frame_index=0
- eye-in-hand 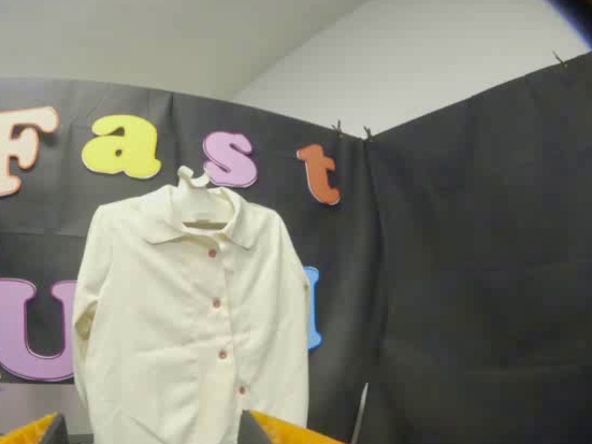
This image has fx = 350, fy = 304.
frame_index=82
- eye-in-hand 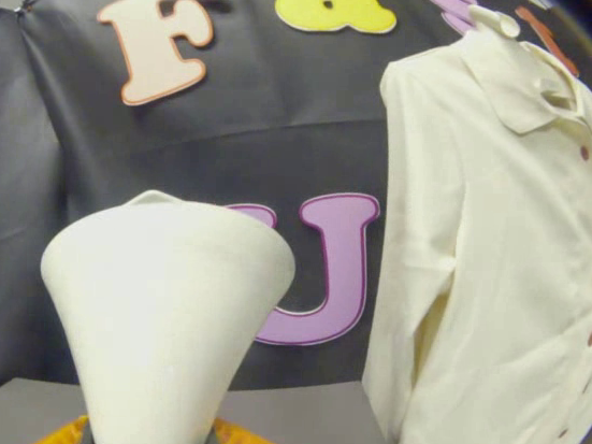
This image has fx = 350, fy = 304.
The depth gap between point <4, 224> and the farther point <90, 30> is 0.13 meters.
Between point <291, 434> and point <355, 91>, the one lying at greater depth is point <355, 91>.
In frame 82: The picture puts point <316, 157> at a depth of 0.57 meters.
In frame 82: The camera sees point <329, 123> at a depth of 0.56 meters.
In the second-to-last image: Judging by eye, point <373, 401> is 1.18 meters from the camera.
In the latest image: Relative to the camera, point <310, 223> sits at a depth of 0.56 meters.
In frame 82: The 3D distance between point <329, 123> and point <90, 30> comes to 0.52 meters.
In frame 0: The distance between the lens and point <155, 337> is 0.48 meters.
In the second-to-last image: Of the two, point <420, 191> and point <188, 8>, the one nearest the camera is point <420, 191>.
